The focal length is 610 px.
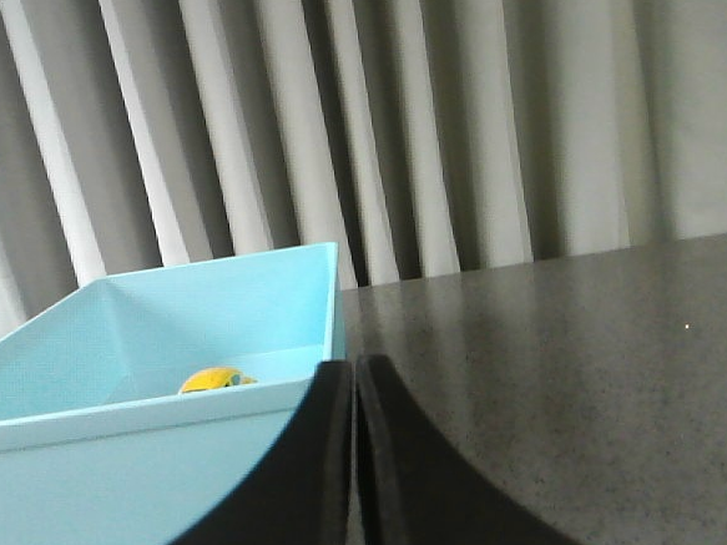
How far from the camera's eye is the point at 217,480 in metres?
0.302

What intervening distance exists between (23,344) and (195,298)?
16.8cm

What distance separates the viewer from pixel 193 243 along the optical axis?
777mm

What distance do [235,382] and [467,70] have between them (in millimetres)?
462

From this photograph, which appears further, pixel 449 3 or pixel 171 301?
pixel 449 3

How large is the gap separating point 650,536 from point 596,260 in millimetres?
483

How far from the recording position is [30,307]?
2.647 ft

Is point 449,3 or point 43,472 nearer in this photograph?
point 43,472

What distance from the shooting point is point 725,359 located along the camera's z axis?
0.455m

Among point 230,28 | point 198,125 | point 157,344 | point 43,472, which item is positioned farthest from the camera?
point 198,125

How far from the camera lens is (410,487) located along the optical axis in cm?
7.4

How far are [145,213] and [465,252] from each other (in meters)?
0.428

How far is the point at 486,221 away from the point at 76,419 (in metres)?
0.574

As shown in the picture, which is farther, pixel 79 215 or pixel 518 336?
pixel 79 215

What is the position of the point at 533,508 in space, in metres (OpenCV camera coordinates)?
(0.090, 0.125, 0.334)

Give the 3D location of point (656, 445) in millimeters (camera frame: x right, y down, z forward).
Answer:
(174, 102, 370)

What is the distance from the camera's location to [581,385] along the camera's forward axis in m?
0.454

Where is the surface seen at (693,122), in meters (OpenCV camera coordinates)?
(0.393, -0.178, 0.724)

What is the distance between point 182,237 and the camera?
2.504ft

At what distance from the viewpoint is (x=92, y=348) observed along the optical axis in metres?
0.547

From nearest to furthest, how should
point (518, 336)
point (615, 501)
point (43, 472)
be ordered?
point (43, 472)
point (615, 501)
point (518, 336)

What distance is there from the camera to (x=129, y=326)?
23.56 inches

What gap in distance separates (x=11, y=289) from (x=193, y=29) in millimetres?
404
